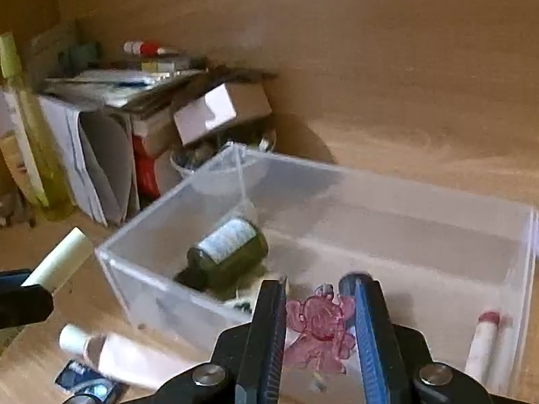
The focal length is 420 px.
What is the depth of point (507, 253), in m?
0.294
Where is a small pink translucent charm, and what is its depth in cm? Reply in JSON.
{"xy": [320, 332], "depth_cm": 12.5}
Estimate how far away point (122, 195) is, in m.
0.410
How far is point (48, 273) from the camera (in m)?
0.176
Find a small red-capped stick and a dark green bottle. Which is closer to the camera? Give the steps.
Small red-capped stick: pixel (484, 339), depth: about 24.9 cm
Dark green bottle: pixel (228, 254), depth: about 30.3 cm
Compare the depths: 24.9 < 30.3
Closer to the camera: small red-capped stick
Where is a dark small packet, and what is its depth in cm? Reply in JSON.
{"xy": [85, 383], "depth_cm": 23.9}
